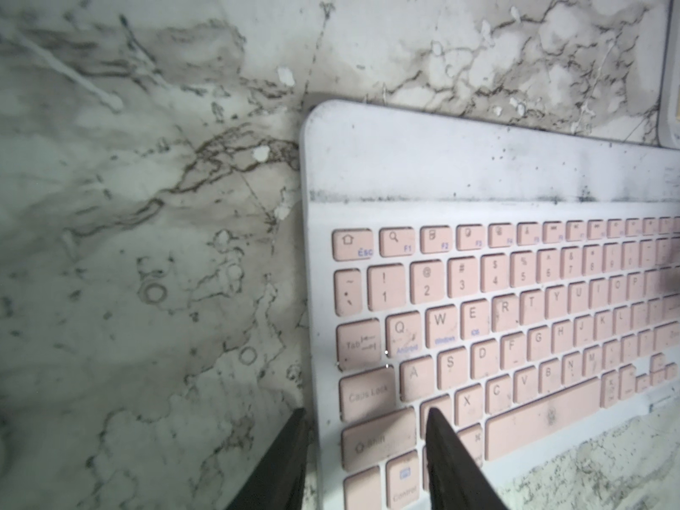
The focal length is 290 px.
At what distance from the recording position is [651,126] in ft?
0.471

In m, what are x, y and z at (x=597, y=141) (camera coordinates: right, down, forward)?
(0.123, -0.051, 0.128)

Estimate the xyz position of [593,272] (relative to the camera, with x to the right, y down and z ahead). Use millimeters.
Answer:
(126, 8, 132)

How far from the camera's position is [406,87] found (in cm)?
9.6

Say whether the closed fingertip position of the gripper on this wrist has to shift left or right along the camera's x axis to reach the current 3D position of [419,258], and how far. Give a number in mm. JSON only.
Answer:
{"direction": "right", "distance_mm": 21}

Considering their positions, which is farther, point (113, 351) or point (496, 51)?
point (496, 51)

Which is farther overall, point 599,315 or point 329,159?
point 599,315

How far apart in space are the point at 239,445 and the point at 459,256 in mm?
94

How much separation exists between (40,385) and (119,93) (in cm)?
6.8

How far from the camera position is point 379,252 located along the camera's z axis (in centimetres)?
9.4

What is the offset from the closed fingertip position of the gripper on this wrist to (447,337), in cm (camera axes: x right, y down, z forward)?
(3.3, -2.2, 1.1)

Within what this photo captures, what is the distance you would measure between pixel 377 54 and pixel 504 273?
0.296 feet

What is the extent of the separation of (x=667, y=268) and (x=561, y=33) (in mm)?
143

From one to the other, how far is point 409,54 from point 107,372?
124 mm

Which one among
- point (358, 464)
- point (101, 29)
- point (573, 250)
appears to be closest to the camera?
point (101, 29)

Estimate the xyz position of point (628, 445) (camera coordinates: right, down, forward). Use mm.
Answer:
(178, 110, 161)

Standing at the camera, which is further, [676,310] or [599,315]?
[676,310]

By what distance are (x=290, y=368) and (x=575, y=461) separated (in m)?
0.169

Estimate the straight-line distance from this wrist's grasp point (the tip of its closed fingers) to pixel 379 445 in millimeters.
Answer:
11

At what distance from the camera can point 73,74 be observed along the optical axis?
0.071 m

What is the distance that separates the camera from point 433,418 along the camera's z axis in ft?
0.265

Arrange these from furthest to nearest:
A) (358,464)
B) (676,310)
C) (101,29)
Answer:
1. (676,310)
2. (358,464)
3. (101,29)

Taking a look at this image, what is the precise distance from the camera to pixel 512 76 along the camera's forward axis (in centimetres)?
11.0

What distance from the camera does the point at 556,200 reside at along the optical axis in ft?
0.398

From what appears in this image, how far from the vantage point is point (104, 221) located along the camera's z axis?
0.244ft

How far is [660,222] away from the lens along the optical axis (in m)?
0.149

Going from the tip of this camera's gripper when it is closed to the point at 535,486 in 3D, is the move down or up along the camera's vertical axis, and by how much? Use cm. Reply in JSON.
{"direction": "down", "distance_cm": 5.8}
